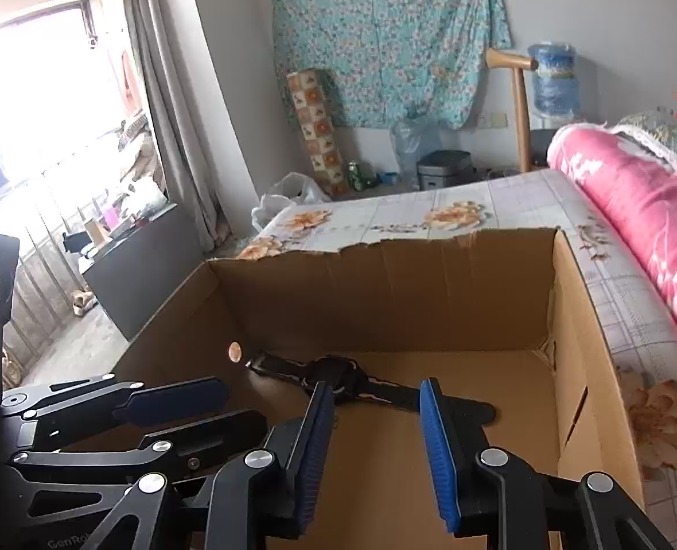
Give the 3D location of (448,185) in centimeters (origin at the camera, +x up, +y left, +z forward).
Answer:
(43.5, -51.7, 159.0)

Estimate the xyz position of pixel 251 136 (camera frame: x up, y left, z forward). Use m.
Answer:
(0.730, 0.470, 1.729)

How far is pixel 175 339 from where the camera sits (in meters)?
0.27

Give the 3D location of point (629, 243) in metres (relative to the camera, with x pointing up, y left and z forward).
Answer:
(0.049, -0.357, 0.327)

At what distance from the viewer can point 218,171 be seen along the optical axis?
5.845 feet

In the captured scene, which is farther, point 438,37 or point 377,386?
point 438,37

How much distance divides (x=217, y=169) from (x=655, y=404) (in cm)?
195.6

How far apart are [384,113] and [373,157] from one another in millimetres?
276

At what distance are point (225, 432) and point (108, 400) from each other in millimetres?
71

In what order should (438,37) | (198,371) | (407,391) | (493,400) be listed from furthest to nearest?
(438,37) > (198,371) > (407,391) > (493,400)

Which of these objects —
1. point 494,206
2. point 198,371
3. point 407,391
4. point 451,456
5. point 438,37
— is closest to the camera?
point 451,456

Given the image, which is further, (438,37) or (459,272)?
(438,37)

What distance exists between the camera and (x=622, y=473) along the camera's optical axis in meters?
0.07

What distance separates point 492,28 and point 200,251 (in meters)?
1.91

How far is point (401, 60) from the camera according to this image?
1.65 metres

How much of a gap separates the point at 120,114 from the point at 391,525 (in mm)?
2721

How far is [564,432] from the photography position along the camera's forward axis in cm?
16.8

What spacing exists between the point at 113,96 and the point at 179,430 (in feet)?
8.82

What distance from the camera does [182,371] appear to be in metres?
0.27

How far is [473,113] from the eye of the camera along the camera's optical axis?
169.9cm

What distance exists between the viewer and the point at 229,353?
0.33m

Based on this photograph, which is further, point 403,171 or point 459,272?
point 403,171

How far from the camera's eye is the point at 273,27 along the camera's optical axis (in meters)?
1.72
